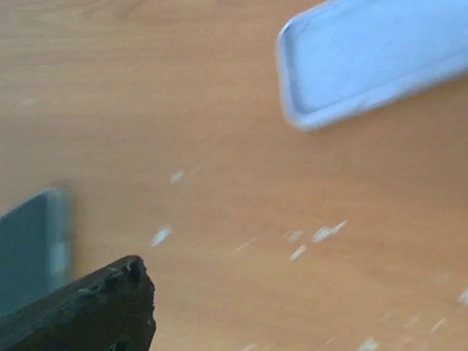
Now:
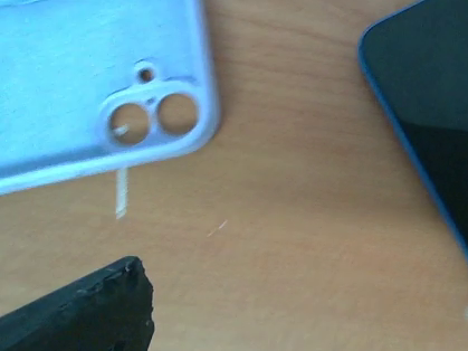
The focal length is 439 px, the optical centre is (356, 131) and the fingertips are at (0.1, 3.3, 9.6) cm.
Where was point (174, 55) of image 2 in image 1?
out of view
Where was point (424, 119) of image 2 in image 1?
out of view
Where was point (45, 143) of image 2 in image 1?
[432, 54]
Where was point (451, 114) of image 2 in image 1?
out of view
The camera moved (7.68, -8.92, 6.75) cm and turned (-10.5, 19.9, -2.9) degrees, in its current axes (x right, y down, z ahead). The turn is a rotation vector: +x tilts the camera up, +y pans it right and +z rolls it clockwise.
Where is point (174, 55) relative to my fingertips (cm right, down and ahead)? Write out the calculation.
In image 1: out of view, so can't triangulate
Depth ≈ 16.2 cm
Right of the camera = (x - centre x) * depth / focal length = (174 - 356) * 16.2 / 439 = -6.7 cm
Down from the camera = (y - centre y) * depth / focal length = (55 - 131) * 16.2 / 439 = -2.8 cm
Offset = (right, down, depth) - fingertips = (-6.7, -2.8, 16.2) - (0.1, 3.3, 9.6) = (-6.8, -6.1, 6.6) cm
Between the fingers? no
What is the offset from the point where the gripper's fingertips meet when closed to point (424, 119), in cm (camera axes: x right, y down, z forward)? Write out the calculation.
In image 1: out of view, so can't triangulate
Depth ≈ 15.1 cm
Right of the camera = (x - centre x) * depth / focal length = (424 - 356) * 15.1 / 439 = 2.3 cm
Down from the camera = (y - centre y) * depth / focal length = (119 - 131) * 15.1 / 439 = -0.4 cm
Offset = (right, down, depth) - fingertips = (2.3, -0.4, 15.1) - (0.1, 3.3, 9.6) = (2.2, -3.7, 5.5) cm
Between the fingers? no
